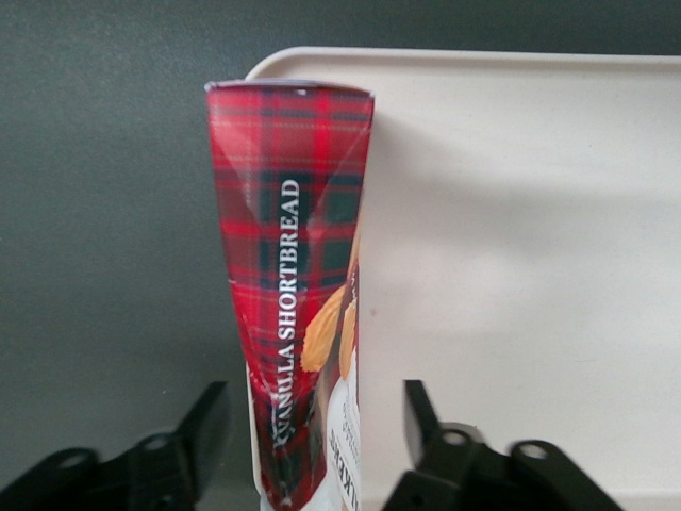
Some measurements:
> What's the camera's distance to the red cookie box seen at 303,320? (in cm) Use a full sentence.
Looking through the camera, the red cookie box seen at 303,320 is about 10.3 cm away.
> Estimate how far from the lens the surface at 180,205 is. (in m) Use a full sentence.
The distance from the camera to the surface at 180,205 is 0.207 m.
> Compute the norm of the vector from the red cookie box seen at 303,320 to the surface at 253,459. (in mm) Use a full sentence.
The red cookie box seen at 303,320 and the surface at 253,459 sit about 191 mm from each other.
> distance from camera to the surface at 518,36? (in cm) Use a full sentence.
The surface at 518,36 lies at roughly 18.9 cm from the camera.
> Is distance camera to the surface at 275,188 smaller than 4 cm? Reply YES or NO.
NO.
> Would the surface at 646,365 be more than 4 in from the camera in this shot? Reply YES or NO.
YES.
